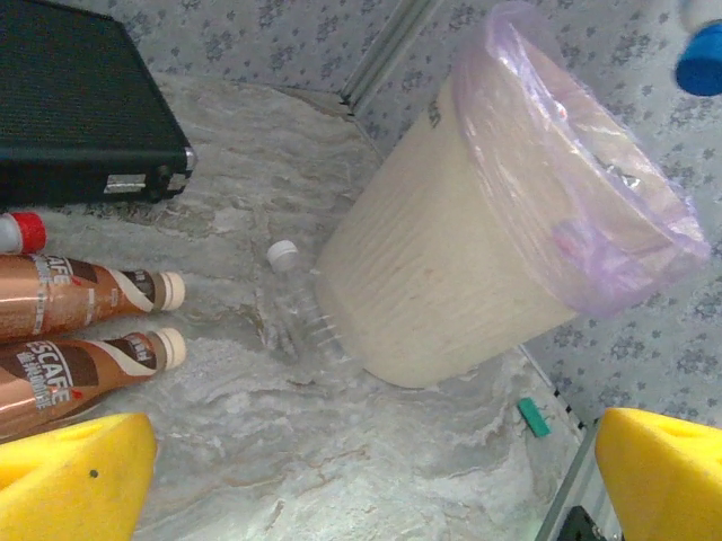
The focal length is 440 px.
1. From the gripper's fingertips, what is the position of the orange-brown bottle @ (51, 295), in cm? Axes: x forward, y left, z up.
(19.0, 20.5, 1.9)
